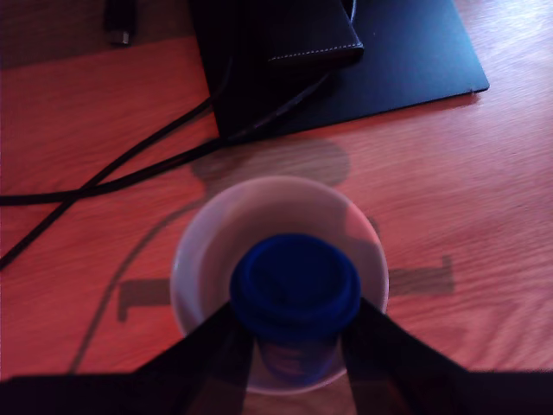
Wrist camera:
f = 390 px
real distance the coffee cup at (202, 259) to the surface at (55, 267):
0.108 m
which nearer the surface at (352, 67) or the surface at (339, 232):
the surface at (339, 232)
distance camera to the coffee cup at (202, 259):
0.169 m
